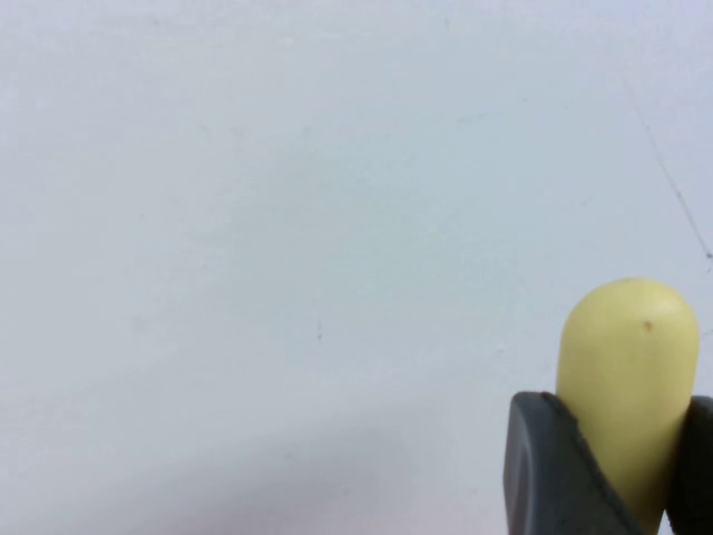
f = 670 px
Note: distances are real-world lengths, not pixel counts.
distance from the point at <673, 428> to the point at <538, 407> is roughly 2.1 cm
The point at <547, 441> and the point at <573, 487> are 1.1 cm apart.
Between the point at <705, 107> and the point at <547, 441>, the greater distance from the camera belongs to the point at <705, 107>.
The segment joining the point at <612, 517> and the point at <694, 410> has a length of 4.0 cm.
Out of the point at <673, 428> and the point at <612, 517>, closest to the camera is the point at <612, 517>.
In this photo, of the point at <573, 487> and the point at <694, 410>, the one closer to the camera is the point at <573, 487>.
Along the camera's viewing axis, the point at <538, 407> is 10.4 cm out.
